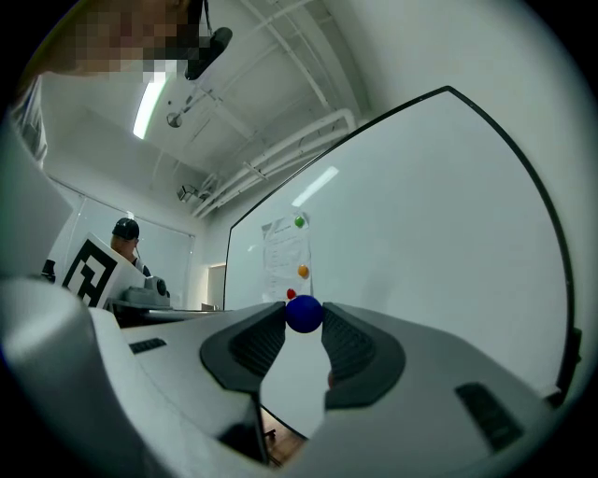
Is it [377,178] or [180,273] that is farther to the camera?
[180,273]

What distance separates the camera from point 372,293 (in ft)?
0.746

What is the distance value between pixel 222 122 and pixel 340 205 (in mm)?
2617

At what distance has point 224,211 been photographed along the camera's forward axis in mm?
2716

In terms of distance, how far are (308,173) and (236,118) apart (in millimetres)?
2279

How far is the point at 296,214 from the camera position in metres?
0.430

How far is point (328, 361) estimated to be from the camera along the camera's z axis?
239mm

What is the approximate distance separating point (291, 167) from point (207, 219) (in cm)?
242.6

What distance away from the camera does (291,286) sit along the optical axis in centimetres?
37.2

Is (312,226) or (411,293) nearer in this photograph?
(411,293)

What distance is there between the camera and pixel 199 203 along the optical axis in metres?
2.694

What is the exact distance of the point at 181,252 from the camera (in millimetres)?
2361

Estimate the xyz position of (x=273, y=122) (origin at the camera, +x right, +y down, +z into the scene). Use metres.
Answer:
(-0.452, -1.759, 1.840)

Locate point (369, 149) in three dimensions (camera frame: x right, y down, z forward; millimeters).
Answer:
(166, -210, 297)

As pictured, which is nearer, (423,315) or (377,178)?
(423,315)

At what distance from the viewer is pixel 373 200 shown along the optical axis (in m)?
0.268

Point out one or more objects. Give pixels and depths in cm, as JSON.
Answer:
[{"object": "blue magnet", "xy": [304, 315], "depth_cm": 10.9}]

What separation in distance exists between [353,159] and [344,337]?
1.231 feet
